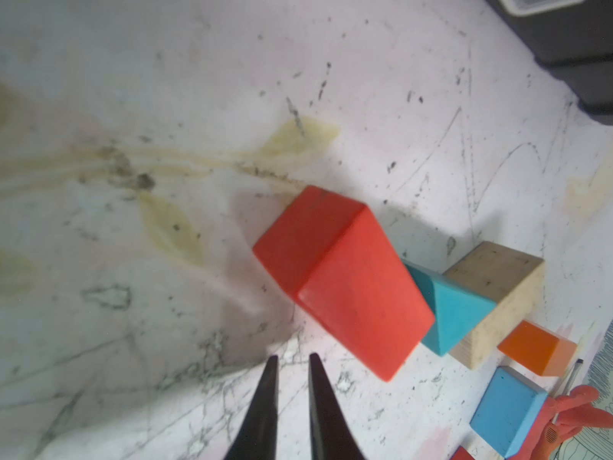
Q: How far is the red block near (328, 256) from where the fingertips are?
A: About 5.5 centimeters.
